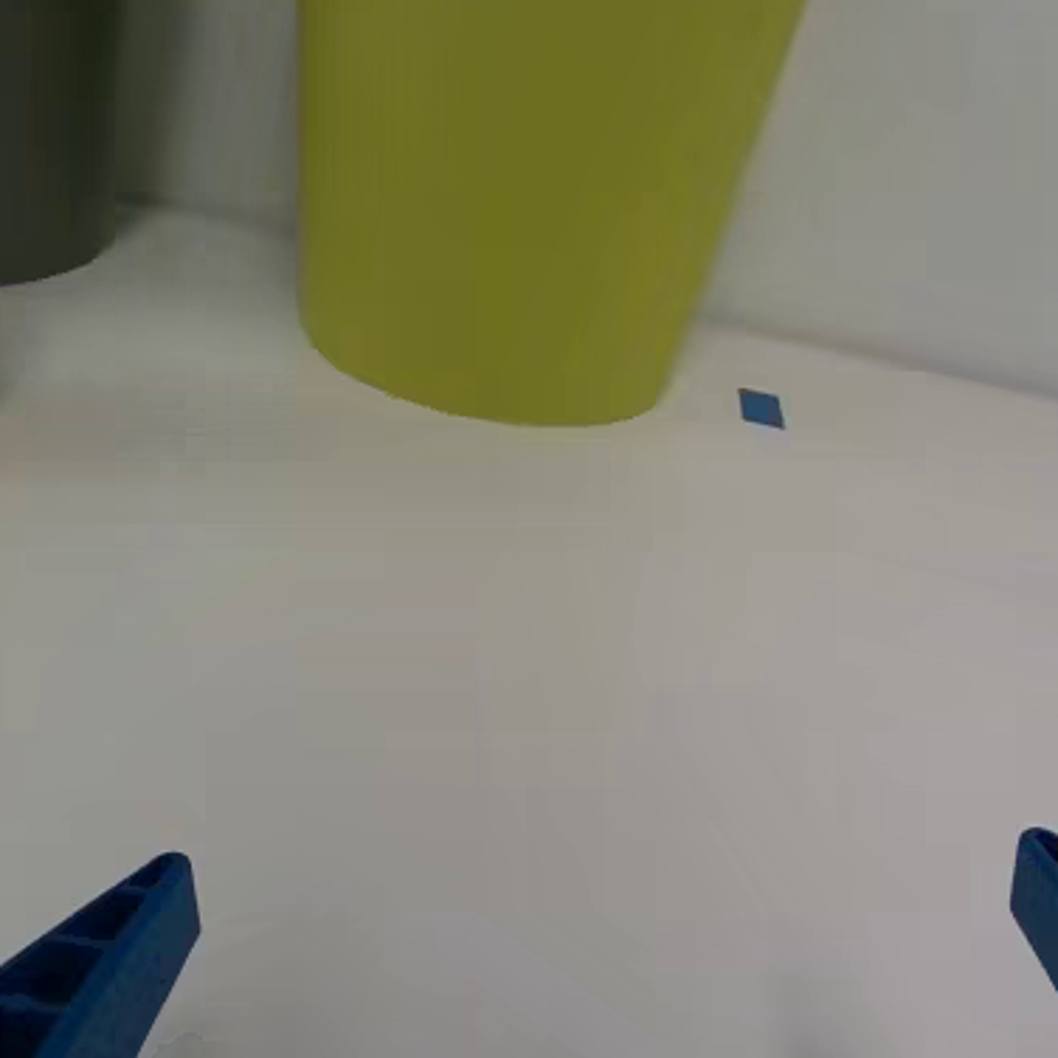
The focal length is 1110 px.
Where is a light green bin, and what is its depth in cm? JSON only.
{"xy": [558, 15], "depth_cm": 33.6}
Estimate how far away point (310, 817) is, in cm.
23.0
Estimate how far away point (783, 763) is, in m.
0.280
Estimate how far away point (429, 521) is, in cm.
34.3
